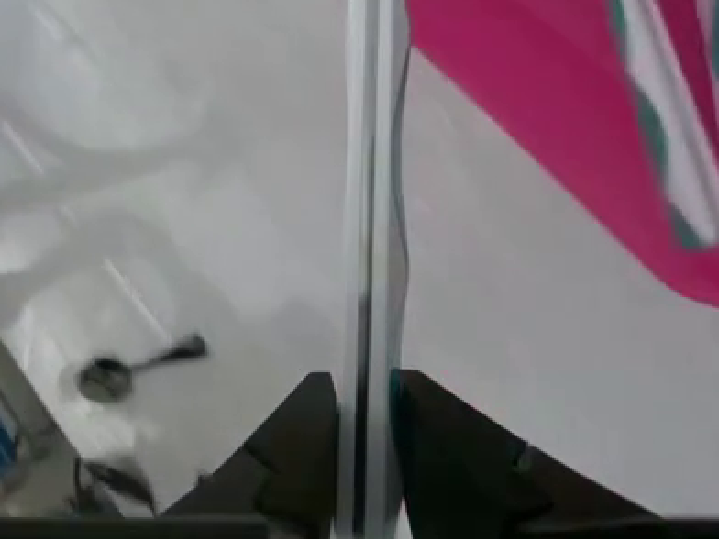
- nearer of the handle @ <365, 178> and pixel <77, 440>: the handle @ <365, 178>
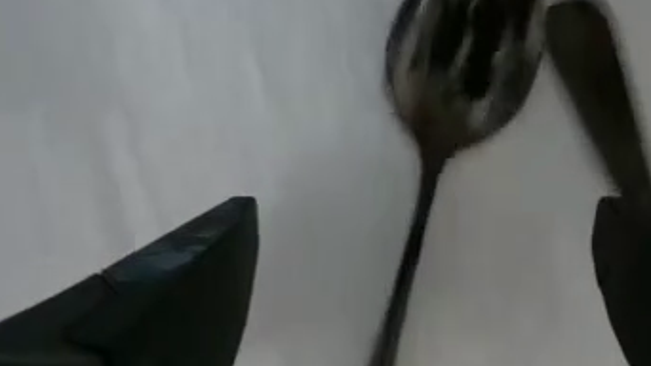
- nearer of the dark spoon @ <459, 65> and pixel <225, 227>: pixel <225, 227>
